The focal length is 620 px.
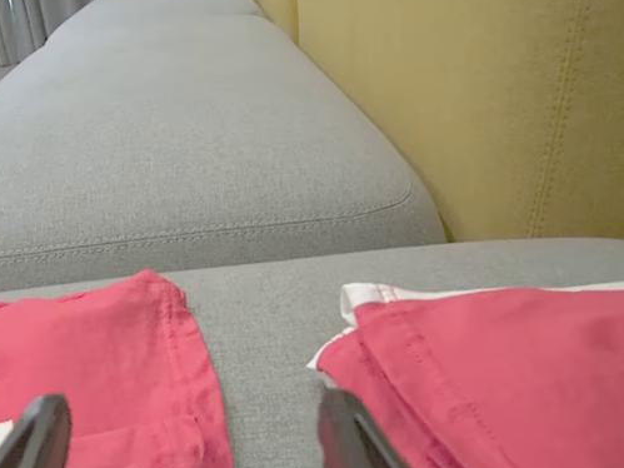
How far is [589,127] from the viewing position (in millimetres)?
466

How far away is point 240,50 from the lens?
97.4cm

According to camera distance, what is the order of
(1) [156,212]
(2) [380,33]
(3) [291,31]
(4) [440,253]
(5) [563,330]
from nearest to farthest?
(5) [563,330] → (4) [440,253] → (1) [156,212] → (2) [380,33] → (3) [291,31]

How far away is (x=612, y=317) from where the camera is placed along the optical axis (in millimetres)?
207

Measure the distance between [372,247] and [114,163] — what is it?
237mm

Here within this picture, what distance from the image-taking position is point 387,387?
0.198 metres

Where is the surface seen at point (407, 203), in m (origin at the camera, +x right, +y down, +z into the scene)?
(0.073, -0.022, 0.535)

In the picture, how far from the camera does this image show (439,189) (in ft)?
1.976

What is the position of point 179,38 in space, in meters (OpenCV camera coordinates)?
(-0.230, -0.332, 1.112)

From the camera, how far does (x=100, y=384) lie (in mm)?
217

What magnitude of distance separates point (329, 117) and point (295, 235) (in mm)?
212

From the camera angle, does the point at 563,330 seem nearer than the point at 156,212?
Yes

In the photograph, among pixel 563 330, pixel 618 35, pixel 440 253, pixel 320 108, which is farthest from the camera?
pixel 320 108

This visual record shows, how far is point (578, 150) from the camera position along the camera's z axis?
0.475 m

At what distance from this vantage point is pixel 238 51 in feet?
3.196

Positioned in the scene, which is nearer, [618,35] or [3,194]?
[618,35]

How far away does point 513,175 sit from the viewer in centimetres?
50.8

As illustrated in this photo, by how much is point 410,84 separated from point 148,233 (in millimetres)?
328

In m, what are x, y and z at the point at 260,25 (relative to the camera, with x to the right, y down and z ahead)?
(-0.103, -0.382, 1.246)

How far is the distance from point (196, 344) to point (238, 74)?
2.056 ft

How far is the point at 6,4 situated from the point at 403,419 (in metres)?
3.635

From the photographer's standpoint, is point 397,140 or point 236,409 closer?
point 236,409

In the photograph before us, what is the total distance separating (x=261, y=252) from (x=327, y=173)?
0.094 m
